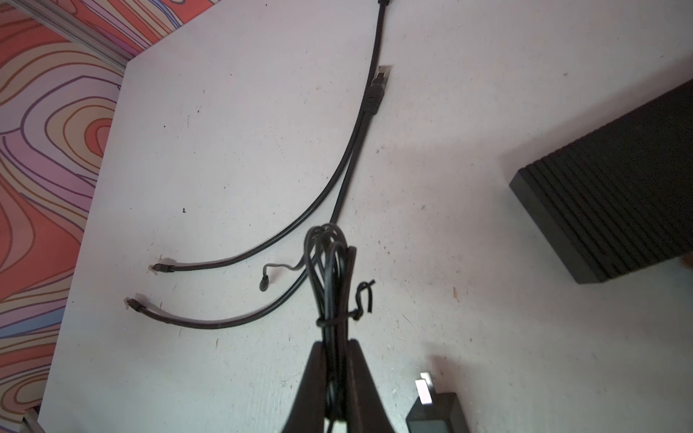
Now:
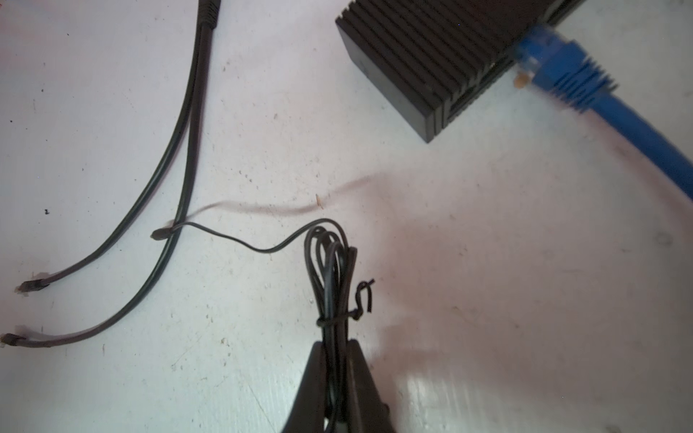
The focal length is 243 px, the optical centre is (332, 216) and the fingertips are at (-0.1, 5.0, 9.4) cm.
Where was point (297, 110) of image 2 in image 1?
[446, 209]
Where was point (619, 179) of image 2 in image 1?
out of view
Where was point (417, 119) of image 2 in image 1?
[583, 272]
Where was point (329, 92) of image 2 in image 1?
[481, 205]
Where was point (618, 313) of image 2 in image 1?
out of view
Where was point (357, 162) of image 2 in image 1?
[501, 275]
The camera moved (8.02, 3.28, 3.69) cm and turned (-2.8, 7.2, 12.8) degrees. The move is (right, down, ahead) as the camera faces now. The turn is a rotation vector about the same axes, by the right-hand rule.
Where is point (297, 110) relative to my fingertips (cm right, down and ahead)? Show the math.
In image 1: (446, 209)
Lens distortion: small
Corrected for the turn = (446, 209) rotated by (2.8, -7.2, -12.8) degrees = (406, 177)
Disparity in x = 406 - 297 = 109 px
Pixels from centre = 406 - 332 = 74 px
Depth = (focal length × move right - pixels from centre × move ahead) / disparity = (243 × 8.02 - 74 × 3.69) / 109 = (1948.86 - 273.06) / 109 = 1675.8 / 109 = 15.4 cm
Right of the camera ≈ -2.2 cm
Down from the camera ≈ -6.3 cm
From the fingertips = (right, down, depth) - fingertips = (-2.2, -6.3, 15.4) - (-0.1, 5.0, 9.4) = (-2.1, -11.3, 6.0) cm
Between the fingers? no
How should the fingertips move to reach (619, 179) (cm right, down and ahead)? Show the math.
In image 1: out of view, so can't triangulate
Depth by eye ≈ 9.3 cm
Right of the camera = (x - centre x) × depth / focal length = (619 - 332) × 9.3 / 243 = 11.0 cm
Down from the camera = (y - centre y) × depth / focal length = (179 - 216) × 9.3 / 243 = -1.4 cm
From the fingertips = (right, down, depth) - fingertips = (11.0, -1.4, 9.3) - (-0.1, 5.0, 9.4) = (11.1, -6.4, -0.1) cm
Between the fingers? no
